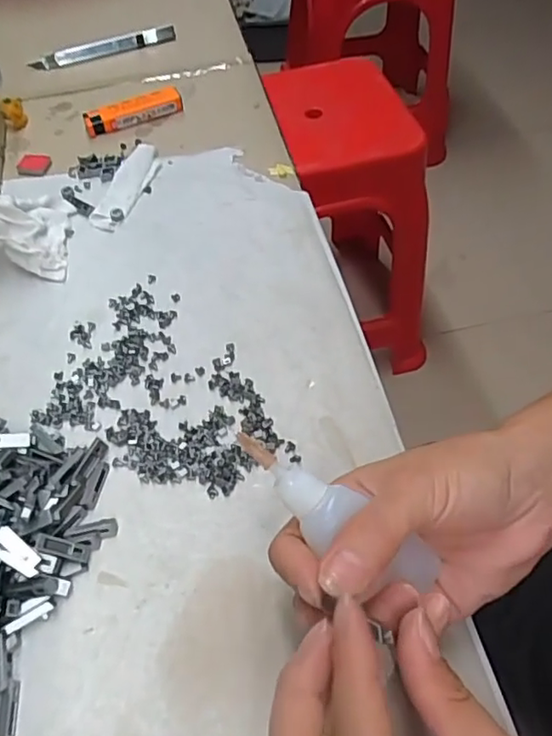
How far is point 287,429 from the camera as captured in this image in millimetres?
313

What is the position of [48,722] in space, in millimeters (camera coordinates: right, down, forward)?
(-93, 145, 237)

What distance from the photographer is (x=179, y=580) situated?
269mm

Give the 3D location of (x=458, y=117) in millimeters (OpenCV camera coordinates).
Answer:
(464, -640, 1550)

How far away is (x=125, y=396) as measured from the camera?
328mm

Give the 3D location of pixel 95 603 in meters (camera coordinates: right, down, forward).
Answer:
(-0.082, 0.107, 0.264)

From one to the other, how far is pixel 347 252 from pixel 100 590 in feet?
4.003

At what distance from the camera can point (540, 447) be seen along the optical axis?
23.5cm

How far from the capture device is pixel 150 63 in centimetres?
54.2

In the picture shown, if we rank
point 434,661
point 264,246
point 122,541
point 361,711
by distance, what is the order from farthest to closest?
point 264,246 → point 122,541 → point 434,661 → point 361,711

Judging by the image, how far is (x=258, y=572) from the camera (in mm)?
271

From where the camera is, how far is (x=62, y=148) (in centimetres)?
46.5

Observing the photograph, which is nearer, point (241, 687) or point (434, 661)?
point (434, 661)

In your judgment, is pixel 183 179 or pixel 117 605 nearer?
pixel 117 605

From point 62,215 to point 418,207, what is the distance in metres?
0.648

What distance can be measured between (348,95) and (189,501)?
819 mm

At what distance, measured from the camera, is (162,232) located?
1.322 feet

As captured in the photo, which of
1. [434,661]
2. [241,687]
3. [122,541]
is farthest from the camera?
[122,541]

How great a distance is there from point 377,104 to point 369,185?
150 millimetres

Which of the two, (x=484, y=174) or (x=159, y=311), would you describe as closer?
(x=159, y=311)

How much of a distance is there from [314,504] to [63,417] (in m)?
0.168

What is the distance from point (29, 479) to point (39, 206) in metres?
0.213

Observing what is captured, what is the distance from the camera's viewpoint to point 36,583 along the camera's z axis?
25.5cm
